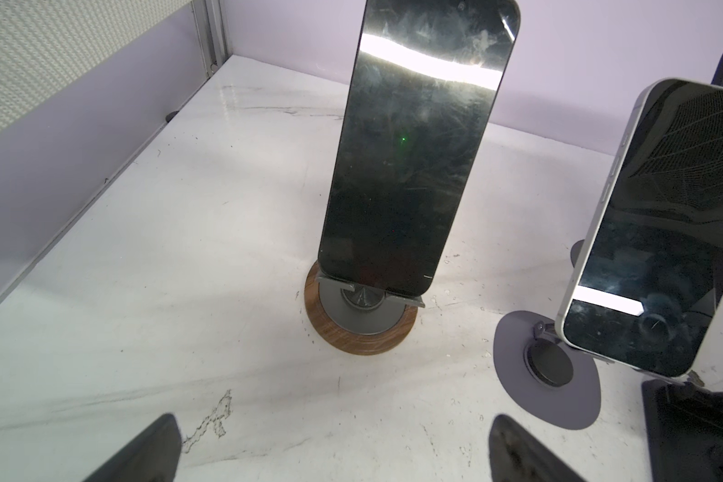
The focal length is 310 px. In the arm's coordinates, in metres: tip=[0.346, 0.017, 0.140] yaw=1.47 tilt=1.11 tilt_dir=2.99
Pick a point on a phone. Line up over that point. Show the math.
Phone: pixel (438, 37)
Spot straight below the gripper: (313, 472)
Offset right in the picture ~ 0.044 m
Offset up in the picture ~ 0.147 m
Picture right, in the arm's axes = (cos(yaw), sin(yaw)) = (cos(1.47), sin(1.47)) = (0.101, 0.995)
Picture up, in the arm's axes = (-sin(yaw), cos(yaw)) = (-0.995, 0.101)
Move = offset right * picture right + offset up * picture up = 0.044 * (0.101, 0.995) + 0.147 * (-0.995, 0.101) = (-0.142, 0.059) m
Target = tip + move = (0.346, 0.017) + (-0.142, 0.059) = (0.204, 0.076) m
Distance to move = sqrt((-0.142)**2 + 0.059**2) = 0.154 m
Already lined up (within 0.02 m)? 0.154 >= 0.02, so no
